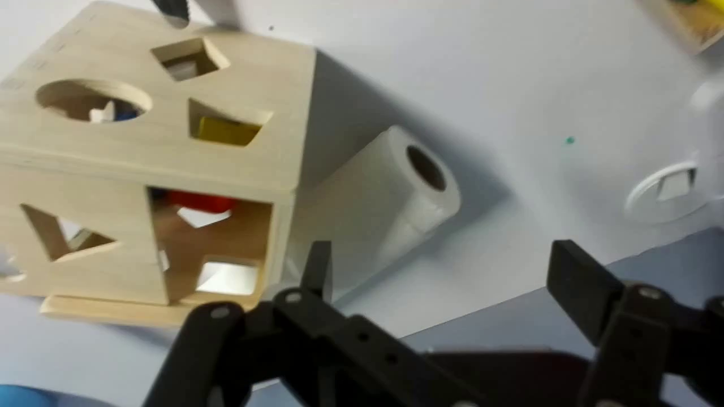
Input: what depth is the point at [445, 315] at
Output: ~55.7 cm.
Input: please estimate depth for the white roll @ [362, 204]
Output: ~30.4 cm.
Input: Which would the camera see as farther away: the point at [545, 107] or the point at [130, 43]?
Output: The point at [545, 107].
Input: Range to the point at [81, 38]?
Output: ~22.9 cm.
